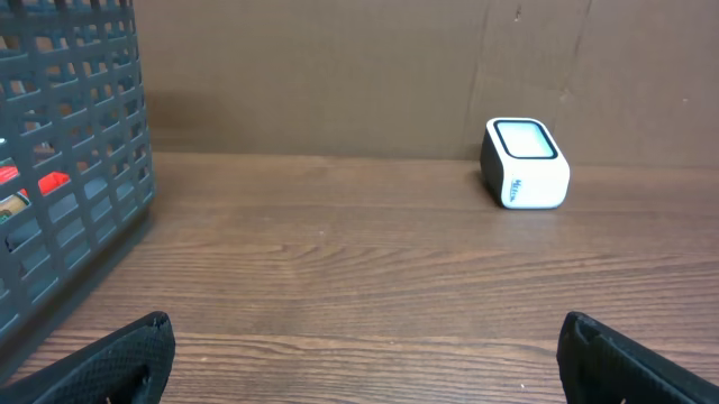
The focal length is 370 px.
the grey basket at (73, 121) distance from viewpoint: 0.272 meters
L/R of the grey basket w.r.t. gripper: Left
